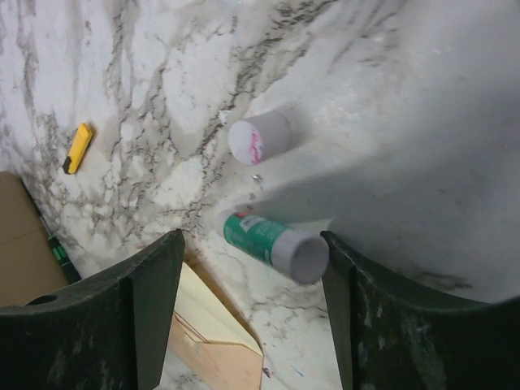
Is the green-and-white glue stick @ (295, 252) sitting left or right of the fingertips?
Right.
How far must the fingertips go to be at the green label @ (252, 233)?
Approximately 0.5 centimeters.
